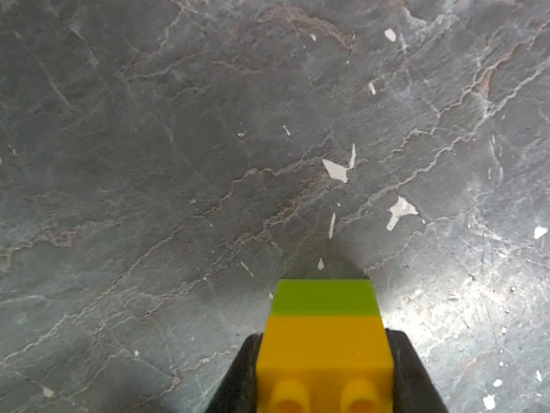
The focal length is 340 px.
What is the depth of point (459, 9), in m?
0.10
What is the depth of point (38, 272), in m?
0.11
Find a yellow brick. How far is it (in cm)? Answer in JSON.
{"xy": [324, 367], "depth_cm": 7.3}
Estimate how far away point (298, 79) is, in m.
0.10
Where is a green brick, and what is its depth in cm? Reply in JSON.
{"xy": [304, 297], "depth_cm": 10.0}
